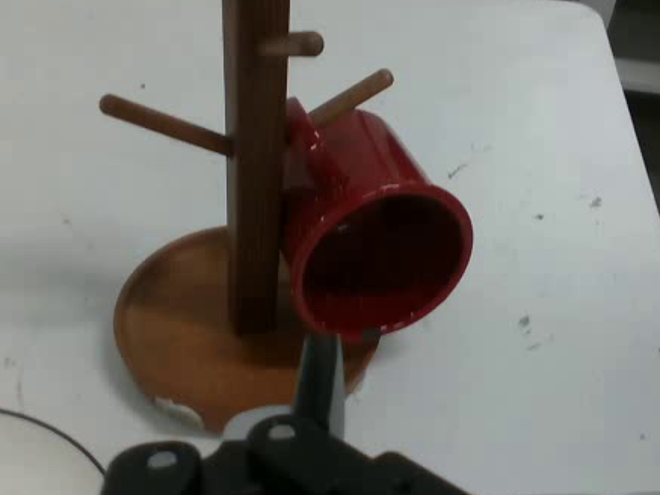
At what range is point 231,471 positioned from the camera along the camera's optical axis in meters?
0.136

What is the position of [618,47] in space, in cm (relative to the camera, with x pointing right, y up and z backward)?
(44.8, 31.2, -140.3)

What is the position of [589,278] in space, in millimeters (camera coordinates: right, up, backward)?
(167, -20, -578)

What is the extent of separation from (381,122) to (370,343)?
122mm

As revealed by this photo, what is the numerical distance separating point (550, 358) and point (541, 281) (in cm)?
6.2

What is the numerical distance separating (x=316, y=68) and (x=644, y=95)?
115.1cm

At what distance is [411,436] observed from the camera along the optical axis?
0.486 metres

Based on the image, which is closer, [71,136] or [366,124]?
[366,124]

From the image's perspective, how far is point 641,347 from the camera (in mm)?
540

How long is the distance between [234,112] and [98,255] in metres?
0.198

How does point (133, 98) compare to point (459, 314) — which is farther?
point (133, 98)

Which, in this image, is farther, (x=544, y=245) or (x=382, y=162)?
(x=544, y=245)

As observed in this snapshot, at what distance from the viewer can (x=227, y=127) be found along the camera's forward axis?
1.402ft

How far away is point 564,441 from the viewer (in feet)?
1.609

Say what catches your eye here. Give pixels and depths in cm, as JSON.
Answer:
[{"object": "table", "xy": [568, 264], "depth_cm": 58.5}]

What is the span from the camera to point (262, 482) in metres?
0.132

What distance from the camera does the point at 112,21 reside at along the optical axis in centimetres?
74.8

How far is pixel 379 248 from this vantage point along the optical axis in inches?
20.57
